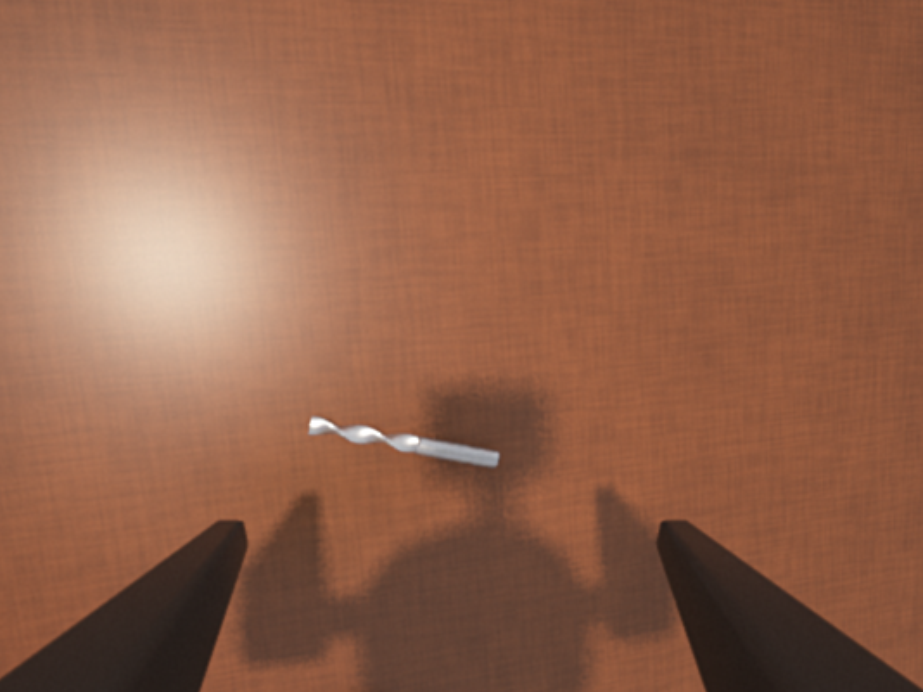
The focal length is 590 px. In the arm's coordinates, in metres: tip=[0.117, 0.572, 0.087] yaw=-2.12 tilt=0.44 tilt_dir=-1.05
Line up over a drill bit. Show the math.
Drill bit: pixel (408, 443)
Where the gripper would land: (404, 465)
Offset right in the image ≈ 0.000 m
Offset up in the image ≈ 0.009 m
Image right, in the arm's axes = (cos(yaw), sin(yaw)) = (cos(-2.12), sin(-2.12)) = (-0.522, -0.853)
Image up, in the arm's axes = (-sin(yaw), cos(yaw)) = (0.853, -0.522)
Move = offset right × image right + offset up × image up = 0.000 × (-0.522, -0.853) + 0.009 × (0.853, -0.522) = (0.008, -0.005) m
Goal = tip + move = (0.117, 0.572) + (0.008, -0.005) = (0.125, 0.567) m
Distance to move = √(0.008² + (-0.005)²) = 0.009 m
Already lined up (within 0.02 m)? 0.009 < 0.02, so yes
